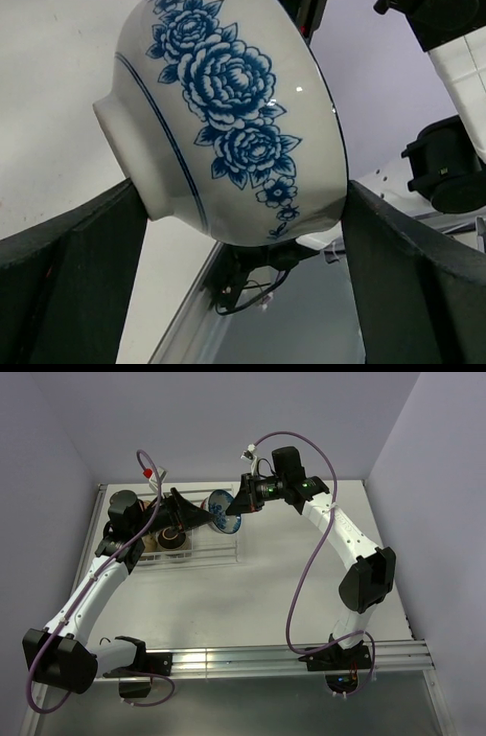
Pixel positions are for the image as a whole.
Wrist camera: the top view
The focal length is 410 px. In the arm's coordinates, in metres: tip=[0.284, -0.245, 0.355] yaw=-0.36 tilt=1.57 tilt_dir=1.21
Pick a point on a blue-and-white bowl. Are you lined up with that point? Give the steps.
Blue-and-white bowl: pixel (233, 115)
Where the gripper would land, going straight down: (245, 186)
Error right in the image: about -0.033 m
Error up in the image: about -0.002 m
Image right, in the arm's axes = (cos(yaw), sin(yaw)) = (cos(-0.36), sin(-0.36)) = (0.936, -0.352)
Image up, in the arm's axes = (-sin(yaw), cos(yaw)) = (0.352, 0.936)
Move = error right * image right + error up * image up = -0.033 * (0.936, -0.352) + (-0.002) * (0.352, 0.936) = (-0.032, 0.010) m
Target = tip + move = (0.284, -0.245) + (-0.032, 0.010) = (0.252, -0.235) m
Distance to move = sqrt((-0.032)^2 + 0.010^2) = 0.034 m
Lined up (within 0.02 m)? 0.034 >= 0.02, so no
